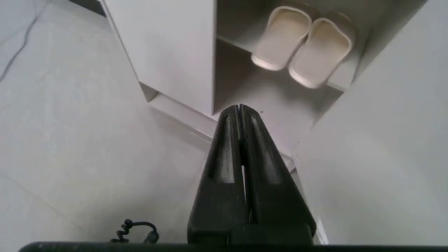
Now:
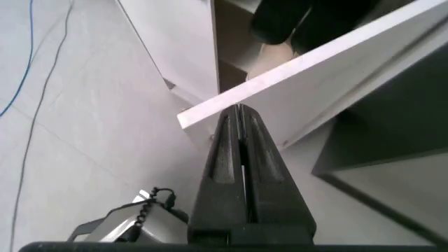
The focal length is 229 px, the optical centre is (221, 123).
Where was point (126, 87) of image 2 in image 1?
[92, 102]
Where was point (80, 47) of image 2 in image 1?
[39, 60]
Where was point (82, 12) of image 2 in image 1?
[48, 26]
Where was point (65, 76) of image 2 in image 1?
[14, 91]
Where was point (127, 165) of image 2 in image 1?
[84, 200]
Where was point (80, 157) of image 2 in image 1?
[17, 192]
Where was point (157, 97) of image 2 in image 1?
[131, 112]
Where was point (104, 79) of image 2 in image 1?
[65, 93]
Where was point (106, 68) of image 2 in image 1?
[70, 81]
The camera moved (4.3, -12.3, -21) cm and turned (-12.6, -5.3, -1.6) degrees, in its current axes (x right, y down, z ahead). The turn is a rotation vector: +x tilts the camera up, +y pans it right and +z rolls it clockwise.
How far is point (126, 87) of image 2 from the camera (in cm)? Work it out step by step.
Match in image 1: (92, 102)
Lens distortion: small
Without the rotation = (92, 102) rotated by (12.6, 5.3, 1.6) degrees = (115, 48)
Parallax in y = 48 - 87 = -39 px
Pixels from centre = 48 - 123 = -75 px
Depth = (focal length * move down - pixels from centre * move ahead) / parallax = (229 * (-12.3) - (-75) * (-21)) / (-39) = (-2816.7 - 1575) / (-39) = -4391.7 / (-39) = 112.6 cm
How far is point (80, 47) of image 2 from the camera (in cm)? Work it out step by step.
Match in image 1: (39, 60)
Lens distortion: small
Without the rotation = (39, 60) rotated by (12.6, 5.3, 1.6) degrees = (60, 3)
Parallax in y = 3 - 47 = -44 px
Pixels from centre = 3 - 123 = -120 px
Depth = (focal length * move down - pixels from centre * move ahead) / parallax = (229 * (-12.3) - (-120) * (-21)) / (-44) = (-2816.7 - 2520) / (-44) = -5336.7 / (-44) = 121.3 cm
